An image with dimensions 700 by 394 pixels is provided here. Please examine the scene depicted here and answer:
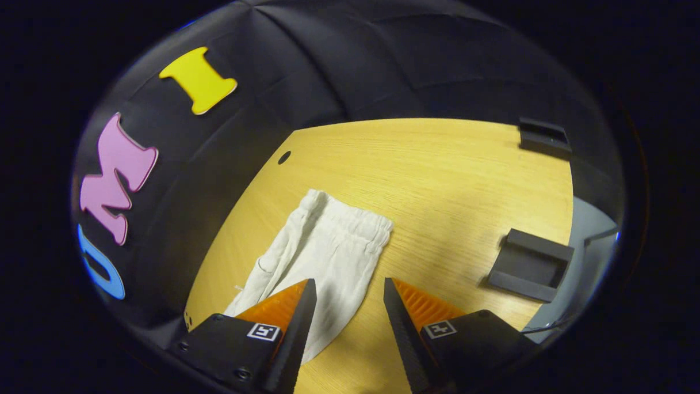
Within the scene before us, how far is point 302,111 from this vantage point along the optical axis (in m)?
0.627

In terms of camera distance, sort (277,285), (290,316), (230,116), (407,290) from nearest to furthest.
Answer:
(290,316) → (407,290) → (277,285) → (230,116)

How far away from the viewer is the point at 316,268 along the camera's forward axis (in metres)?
0.206

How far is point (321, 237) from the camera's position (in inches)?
9.08

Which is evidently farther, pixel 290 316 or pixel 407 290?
pixel 407 290

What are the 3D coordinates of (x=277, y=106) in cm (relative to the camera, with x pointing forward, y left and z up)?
(55.3, 25.8, 37.0)

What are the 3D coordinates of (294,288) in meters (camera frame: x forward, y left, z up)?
(0.120, 0.042, -0.079)

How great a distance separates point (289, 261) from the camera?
0.767 ft

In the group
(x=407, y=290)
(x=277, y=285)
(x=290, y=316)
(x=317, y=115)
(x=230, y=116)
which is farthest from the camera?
(x=317, y=115)

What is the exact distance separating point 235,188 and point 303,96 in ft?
1.522

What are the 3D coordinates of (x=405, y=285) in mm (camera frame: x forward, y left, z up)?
(120, -42, -75)

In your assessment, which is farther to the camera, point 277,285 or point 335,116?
point 335,116

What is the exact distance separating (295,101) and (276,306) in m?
0.717

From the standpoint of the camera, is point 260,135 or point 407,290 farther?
point 260,135

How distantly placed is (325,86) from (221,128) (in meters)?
0.440

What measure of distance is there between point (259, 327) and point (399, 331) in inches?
2.92

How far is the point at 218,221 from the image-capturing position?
0.531m

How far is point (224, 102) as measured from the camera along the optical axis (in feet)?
1.348

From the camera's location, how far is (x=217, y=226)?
0.530 metres

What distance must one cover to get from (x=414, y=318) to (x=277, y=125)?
2.284 feet

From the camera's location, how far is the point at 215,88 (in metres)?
0.354

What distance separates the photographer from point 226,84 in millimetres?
377

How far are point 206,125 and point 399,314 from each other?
2.147 feet
